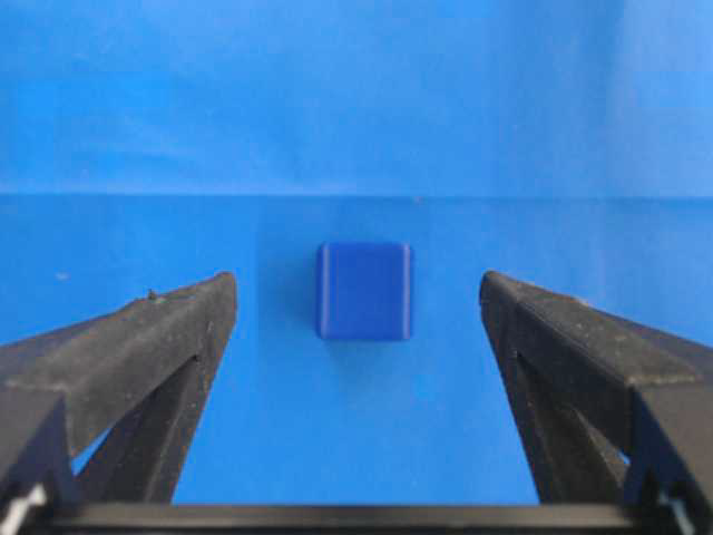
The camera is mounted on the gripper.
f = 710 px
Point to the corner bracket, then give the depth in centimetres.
I can't tell, because I don't see any corner bracket.
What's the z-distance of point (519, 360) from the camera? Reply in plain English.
Point (519, 360) has a depth from the camera of 14.0 centimeters.
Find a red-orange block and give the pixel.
There isn't a red-orange block in this view.
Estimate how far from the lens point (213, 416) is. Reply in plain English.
The camera's distance to point (213, 416) comes out to 33.4 centimeters.
